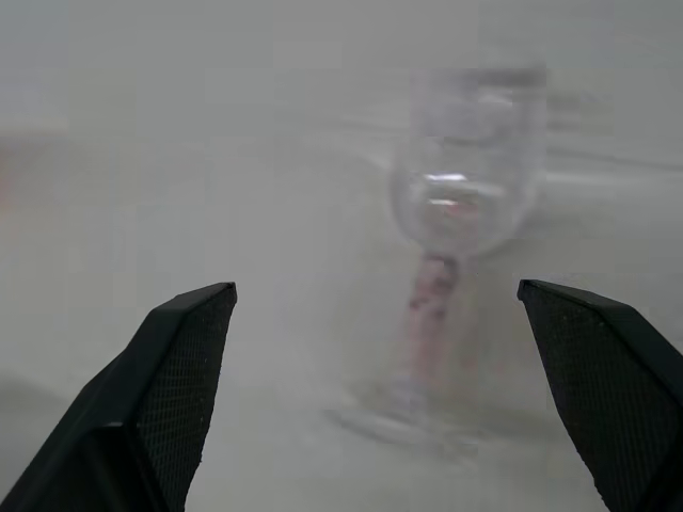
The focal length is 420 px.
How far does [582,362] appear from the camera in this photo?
79 millimetres

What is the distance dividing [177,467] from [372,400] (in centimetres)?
16.6

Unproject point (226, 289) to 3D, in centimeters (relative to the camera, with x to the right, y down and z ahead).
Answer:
(-2.6, 0.9, 9.9)

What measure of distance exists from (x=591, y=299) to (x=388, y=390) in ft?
0.51

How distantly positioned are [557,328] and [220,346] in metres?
0.07

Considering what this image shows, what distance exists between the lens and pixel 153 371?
0.06 meters

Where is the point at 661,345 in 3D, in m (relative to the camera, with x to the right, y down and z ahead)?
(0.053, 0.015, 0.068)

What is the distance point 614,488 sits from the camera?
0.226 feet

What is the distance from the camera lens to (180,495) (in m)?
0.07

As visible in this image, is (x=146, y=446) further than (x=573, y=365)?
No

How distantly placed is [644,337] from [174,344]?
0.256ft

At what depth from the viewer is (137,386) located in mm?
60

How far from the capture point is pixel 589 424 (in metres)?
0.08

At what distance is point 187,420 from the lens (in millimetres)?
71

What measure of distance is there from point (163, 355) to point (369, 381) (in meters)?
0.17

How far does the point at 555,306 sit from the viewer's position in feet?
0.29

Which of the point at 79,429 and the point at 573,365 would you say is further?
the point at 573,365

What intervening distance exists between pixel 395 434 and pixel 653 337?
16.3cm

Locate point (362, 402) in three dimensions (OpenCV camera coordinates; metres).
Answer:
(0.014, 0.079, 0.222)

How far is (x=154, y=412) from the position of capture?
6.1cm
